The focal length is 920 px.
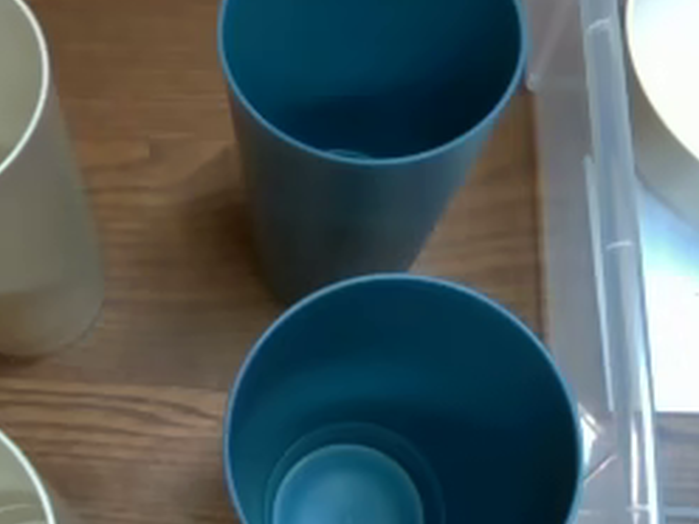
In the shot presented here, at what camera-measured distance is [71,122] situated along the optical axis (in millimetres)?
446

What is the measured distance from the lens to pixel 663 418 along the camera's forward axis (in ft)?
1.341

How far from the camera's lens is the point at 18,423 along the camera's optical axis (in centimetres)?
38.5

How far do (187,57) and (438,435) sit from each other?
0.238 m

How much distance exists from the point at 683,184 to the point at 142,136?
24.7cm

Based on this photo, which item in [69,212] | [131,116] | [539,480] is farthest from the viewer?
[131,116]

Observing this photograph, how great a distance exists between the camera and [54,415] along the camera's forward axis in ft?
1.275

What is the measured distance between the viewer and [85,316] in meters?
0.392

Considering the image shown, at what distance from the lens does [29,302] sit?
0.332m

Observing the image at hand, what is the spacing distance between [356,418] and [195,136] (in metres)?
0.170

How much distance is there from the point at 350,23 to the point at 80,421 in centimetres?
20.1

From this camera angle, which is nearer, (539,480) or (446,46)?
(539,480)

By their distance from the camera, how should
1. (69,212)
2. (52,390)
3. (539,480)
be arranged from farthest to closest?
(52,390)
(69,212)
(539,480)

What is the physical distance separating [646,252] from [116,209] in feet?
0.807

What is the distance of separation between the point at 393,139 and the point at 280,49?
0.077 meters

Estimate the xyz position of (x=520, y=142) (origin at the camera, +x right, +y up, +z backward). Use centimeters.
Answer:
(8.0, 5.7, -45.9)

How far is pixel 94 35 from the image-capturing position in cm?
46.5

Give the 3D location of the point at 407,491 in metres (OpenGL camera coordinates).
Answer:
(0.023, -0.096, -0.380)

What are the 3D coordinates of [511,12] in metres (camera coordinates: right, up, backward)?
(0.047, 0.074, -0.288)

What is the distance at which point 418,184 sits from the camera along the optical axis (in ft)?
0.910

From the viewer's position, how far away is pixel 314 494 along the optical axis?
0.377 meters
